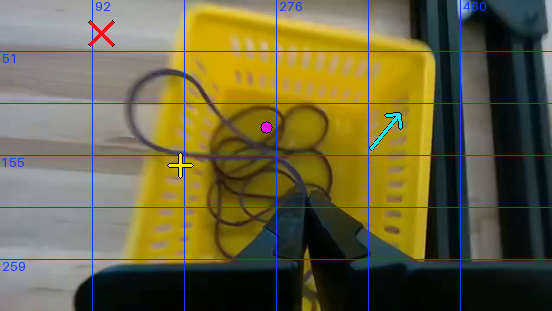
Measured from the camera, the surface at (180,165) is 13.0 cm away.
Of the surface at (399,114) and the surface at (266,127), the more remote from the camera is the surface at (266,127).
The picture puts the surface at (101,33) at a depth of 17.7 cm.
